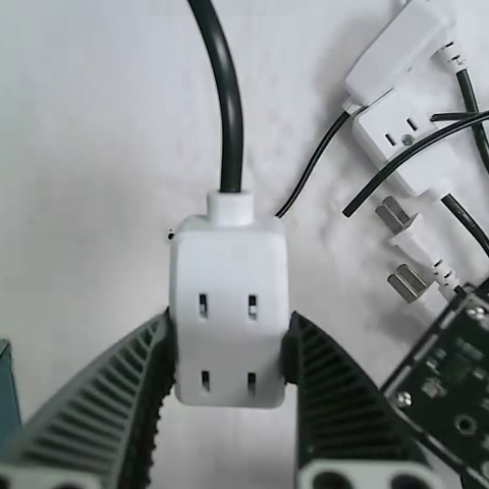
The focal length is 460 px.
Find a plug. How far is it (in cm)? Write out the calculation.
Location: (229, 306)
Edges: (229, 194), (229, 405)
Span in pixels = 405 - 194 = 211 px
Physical span: about 5.4 cm
Depth = focal length * physical span / span in pixels = 460 * 5.4 / 211 = 11.8 cm
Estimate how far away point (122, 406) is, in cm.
9.3
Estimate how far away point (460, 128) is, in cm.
20.4
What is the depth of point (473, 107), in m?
0.216
